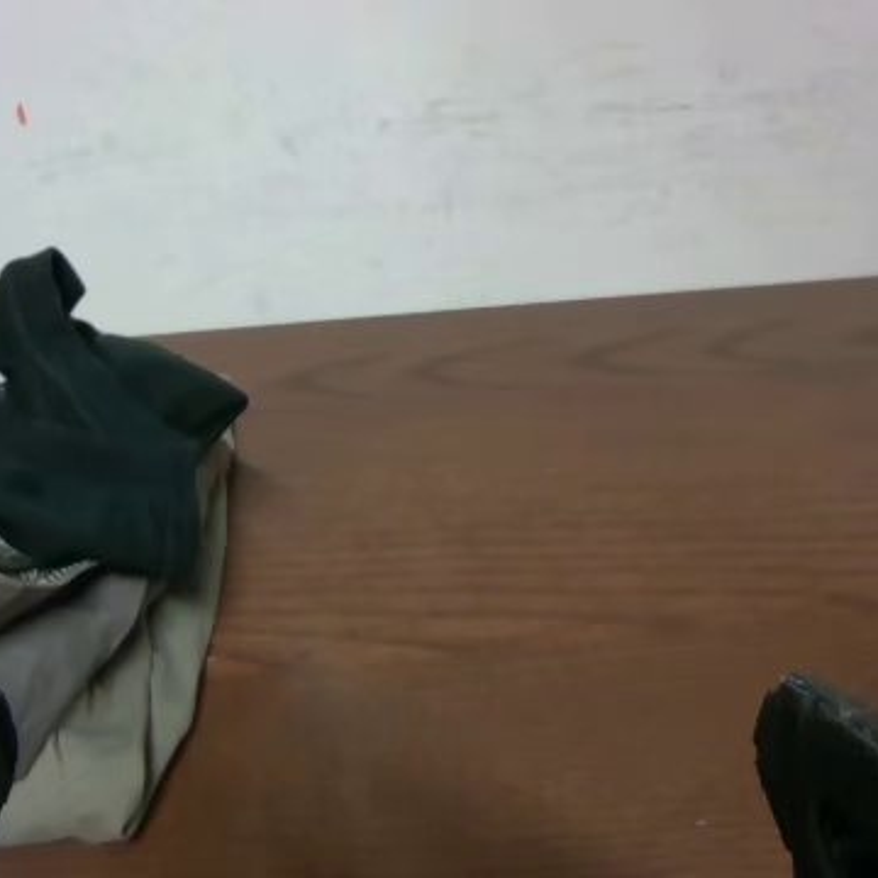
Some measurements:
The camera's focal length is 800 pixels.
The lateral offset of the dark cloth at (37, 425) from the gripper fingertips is 13.3 cm to the left.
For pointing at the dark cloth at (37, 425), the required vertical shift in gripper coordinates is down.
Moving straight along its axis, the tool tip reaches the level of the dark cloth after 20.1 cm.
